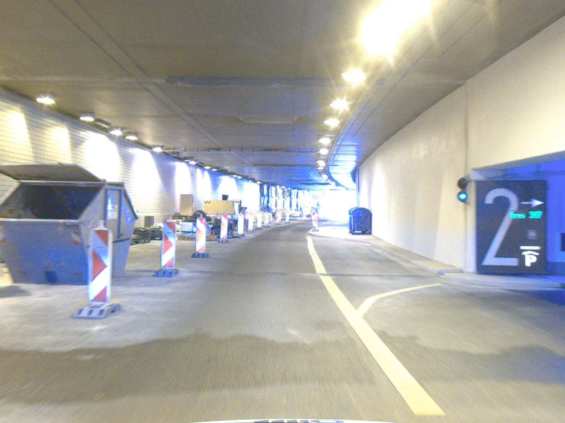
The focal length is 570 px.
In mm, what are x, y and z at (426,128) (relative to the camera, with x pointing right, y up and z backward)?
(4480, 2478, -17819)

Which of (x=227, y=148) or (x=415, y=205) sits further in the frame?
(x=227, y=148)

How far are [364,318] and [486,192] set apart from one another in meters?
5.87

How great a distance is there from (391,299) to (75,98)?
36.1 ft

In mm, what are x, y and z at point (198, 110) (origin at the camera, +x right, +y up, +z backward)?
(-2648, 3053, -17987)

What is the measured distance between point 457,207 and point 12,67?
36.4ft

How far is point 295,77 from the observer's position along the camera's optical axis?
1340 cm

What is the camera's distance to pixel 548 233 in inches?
512

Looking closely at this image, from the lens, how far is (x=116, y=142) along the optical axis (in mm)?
24298

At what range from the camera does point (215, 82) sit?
13.5 m

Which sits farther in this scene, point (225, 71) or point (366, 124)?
point (366, 124)

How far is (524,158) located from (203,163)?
1223 inches

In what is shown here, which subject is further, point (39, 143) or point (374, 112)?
point (374, 112)

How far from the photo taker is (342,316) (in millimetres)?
8327

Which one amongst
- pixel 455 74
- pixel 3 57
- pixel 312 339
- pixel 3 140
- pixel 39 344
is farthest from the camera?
pixel 3 140

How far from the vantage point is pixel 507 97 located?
37.3 ft

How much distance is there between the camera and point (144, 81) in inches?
542

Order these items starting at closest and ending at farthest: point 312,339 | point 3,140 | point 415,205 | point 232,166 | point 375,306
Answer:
point 312,339 < point 375,306 < point 3,140 < point 415,205 < point 232,166

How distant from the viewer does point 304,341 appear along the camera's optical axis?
22.5 feet

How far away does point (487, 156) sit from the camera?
12459 millimetres

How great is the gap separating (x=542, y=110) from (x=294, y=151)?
2008 centimetres

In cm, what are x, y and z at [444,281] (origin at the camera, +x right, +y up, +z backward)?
(353, -147, -1257)

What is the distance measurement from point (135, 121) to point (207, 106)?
442 cm
